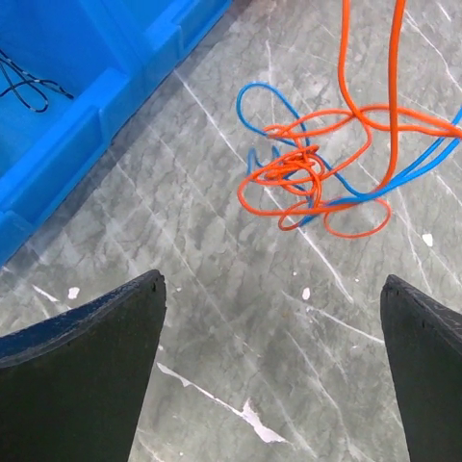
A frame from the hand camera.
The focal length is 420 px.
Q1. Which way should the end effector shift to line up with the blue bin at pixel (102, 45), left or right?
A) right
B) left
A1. B

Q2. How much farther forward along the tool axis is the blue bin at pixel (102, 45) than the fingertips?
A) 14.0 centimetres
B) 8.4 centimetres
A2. A

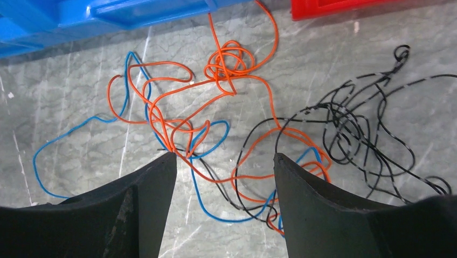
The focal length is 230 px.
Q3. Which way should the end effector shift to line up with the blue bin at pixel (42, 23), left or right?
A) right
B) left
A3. B

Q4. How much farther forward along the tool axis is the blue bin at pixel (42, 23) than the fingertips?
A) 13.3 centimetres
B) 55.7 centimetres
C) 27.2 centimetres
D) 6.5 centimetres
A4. D

